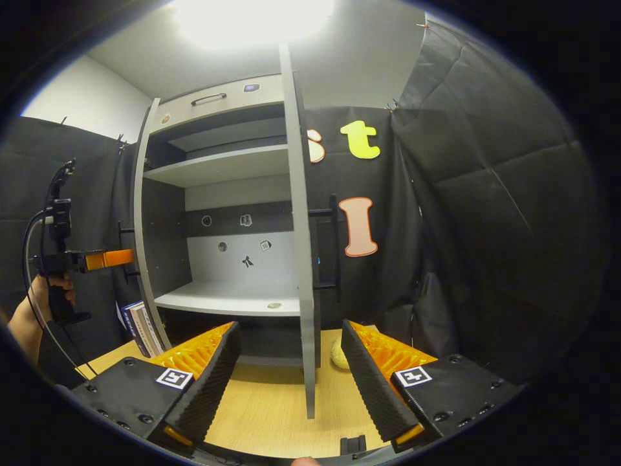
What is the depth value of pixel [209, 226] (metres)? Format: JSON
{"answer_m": 0.806}
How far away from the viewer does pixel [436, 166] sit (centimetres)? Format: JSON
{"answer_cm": 68.1}
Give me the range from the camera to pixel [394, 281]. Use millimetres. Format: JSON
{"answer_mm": 1032}
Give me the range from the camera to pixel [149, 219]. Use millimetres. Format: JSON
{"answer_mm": 529}
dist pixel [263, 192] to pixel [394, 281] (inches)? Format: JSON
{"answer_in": 32.6}
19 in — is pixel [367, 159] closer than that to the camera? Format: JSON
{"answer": false}
